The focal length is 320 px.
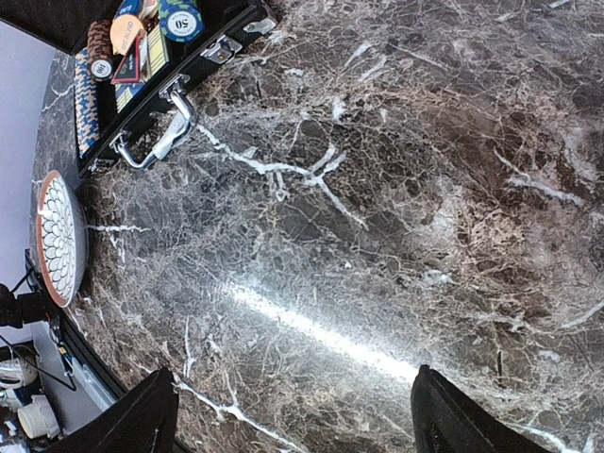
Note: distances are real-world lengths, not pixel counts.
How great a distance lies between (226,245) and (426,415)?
0.201m

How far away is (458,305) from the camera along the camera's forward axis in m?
0.167

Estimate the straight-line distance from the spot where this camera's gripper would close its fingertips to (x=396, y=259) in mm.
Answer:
115

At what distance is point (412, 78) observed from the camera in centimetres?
17.2

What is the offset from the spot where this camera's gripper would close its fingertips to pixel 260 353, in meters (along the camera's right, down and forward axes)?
(-0.027, 0.048, 0.149)

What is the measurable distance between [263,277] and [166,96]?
0.173 meters

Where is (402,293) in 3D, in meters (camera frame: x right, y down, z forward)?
(0.065, 0.040, 0.184)

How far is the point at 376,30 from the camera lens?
7.12 inches

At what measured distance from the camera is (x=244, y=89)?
237mm

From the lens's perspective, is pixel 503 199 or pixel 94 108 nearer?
pixel 503 199

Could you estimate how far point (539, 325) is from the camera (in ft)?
0.464

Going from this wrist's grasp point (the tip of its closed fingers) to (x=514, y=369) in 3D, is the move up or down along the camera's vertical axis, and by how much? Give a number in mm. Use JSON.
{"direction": "down", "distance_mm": 32}

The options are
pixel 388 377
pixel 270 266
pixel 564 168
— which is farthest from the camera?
pixel 270 266

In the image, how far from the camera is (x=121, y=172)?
33.6cm

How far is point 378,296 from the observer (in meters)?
0.192

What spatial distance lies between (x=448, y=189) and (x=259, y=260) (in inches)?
5.53

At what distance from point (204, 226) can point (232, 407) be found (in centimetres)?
16.7

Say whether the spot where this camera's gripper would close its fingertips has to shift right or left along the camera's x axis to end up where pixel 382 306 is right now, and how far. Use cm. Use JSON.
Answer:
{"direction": "right", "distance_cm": 5.5}

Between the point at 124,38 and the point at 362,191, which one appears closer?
the point at 362,191

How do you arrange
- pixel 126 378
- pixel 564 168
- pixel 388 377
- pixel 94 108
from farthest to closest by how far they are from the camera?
pixel 126 378 → pixel 94 108 → pixel 388 377 → pixel 564 168

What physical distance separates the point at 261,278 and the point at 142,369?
0.234 meters

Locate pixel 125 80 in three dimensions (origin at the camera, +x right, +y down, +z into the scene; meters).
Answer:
(-0.167, -0.146, 0.271)

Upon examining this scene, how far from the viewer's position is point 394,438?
0.616 ft

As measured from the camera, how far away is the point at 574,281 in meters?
0.130

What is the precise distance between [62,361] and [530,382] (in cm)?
74.4

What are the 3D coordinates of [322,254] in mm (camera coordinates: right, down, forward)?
(19, 18, 211)

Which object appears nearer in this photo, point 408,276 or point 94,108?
point 408,276
